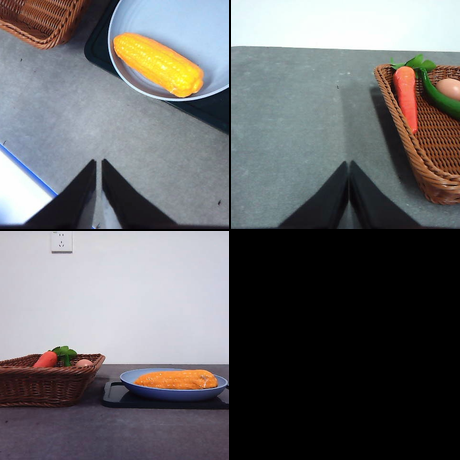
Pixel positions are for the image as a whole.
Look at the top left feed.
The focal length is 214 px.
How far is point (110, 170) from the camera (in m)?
0.104
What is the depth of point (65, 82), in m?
0.371
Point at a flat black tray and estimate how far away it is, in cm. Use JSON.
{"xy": [227, 111], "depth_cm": 26.8}
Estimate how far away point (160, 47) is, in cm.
27.8
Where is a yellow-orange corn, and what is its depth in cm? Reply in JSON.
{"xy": [159, 64], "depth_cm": 26.7}
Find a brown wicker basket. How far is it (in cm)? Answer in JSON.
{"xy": [34, 16], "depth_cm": 41.1}
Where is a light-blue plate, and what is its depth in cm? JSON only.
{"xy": [209, 28], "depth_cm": 29.1}
